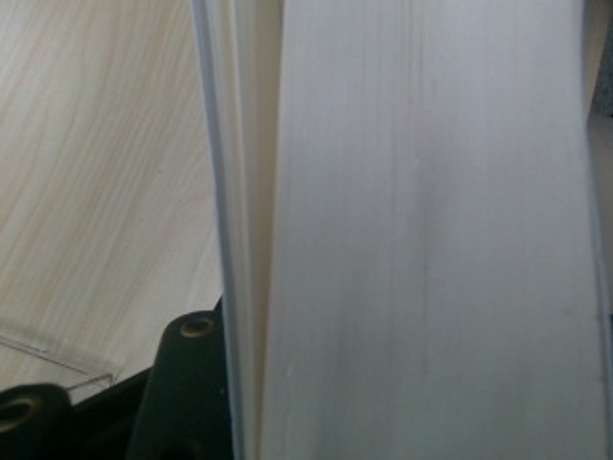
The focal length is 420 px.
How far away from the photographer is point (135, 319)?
284 mm

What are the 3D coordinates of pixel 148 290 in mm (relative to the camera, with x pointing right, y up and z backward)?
(-105, -40, -287)

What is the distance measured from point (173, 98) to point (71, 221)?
11.2cm

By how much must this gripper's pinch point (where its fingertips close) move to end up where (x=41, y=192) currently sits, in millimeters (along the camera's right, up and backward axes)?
(-203, 34, -191)

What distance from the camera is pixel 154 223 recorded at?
29.5cm

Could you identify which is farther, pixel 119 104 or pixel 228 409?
pixel 119 104

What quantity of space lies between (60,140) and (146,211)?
3.30 inches

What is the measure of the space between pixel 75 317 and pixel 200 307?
0.083 m

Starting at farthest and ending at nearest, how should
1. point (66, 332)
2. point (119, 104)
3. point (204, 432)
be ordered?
1. point (119, 104)
2. point (66, 332)
3. point (204, 432)

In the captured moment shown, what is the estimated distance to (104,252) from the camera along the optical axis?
294mm

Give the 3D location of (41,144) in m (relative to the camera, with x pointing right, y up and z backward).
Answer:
(-0.189, 0.061, -0.310)

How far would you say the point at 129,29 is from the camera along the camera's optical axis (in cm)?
32.3

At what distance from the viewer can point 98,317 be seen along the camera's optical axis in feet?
0.938

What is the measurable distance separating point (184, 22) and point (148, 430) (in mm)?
330

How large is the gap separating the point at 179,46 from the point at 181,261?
0.530ft

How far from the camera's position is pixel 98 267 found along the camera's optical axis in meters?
0.292

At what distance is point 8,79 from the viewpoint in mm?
321

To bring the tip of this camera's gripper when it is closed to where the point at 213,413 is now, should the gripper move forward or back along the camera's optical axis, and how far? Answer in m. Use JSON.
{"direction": "back", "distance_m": 0.053}

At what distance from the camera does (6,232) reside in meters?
0.300

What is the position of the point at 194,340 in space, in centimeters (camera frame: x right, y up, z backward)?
(-2.0, -2.0, -7.7)

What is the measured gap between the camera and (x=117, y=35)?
32.3 cm

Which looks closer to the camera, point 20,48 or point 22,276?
point 22,276

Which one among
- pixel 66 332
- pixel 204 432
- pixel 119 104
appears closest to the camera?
pixel 204 432

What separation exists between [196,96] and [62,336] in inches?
7.38

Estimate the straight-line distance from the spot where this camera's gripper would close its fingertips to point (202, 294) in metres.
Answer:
0.196

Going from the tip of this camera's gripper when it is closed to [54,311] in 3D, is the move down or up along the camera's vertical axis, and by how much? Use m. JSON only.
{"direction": "down", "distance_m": 0.047}
